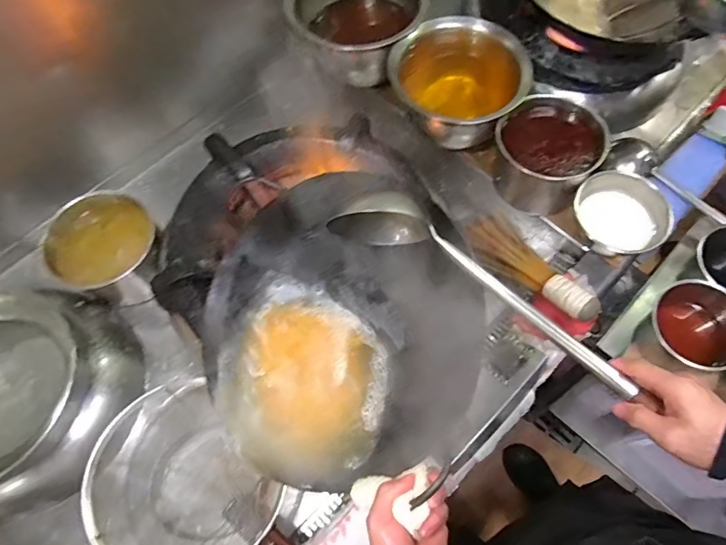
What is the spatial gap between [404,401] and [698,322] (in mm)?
561

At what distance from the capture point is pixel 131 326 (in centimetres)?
92.6

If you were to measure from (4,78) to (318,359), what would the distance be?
95.8 cm

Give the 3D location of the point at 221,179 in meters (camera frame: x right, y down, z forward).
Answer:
(-0.251, -0.166, 0.893)

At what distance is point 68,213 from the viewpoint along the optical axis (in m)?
0.895

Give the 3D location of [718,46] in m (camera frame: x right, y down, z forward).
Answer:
(0.829, -0.525, 1.015)

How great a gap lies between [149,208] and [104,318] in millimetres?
244

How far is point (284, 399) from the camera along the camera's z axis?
0.679 meters

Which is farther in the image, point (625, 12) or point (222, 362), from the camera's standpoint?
point (625, 12)

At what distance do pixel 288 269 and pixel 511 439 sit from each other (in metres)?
0.994

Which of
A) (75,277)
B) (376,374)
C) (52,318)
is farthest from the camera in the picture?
(75,277)

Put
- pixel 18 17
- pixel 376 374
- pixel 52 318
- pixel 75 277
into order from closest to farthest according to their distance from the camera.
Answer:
pixel 376 374 → pixel 52 318 → pixel 75 277 → pixel 18 17

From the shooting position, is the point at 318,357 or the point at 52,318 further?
the point at 52,318

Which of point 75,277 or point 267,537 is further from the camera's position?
point 75,277

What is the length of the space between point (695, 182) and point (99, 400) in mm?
1275

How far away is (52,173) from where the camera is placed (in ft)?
3.962

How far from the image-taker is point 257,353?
2.385 ft

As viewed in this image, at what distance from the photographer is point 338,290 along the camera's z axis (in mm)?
749

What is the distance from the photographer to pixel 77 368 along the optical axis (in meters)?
0.818

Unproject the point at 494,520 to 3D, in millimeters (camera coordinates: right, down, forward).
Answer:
(380, 715, 1244)

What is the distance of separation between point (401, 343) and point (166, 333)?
0.477m

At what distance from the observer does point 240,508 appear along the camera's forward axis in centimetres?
76.1

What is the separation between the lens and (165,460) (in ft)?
2.606
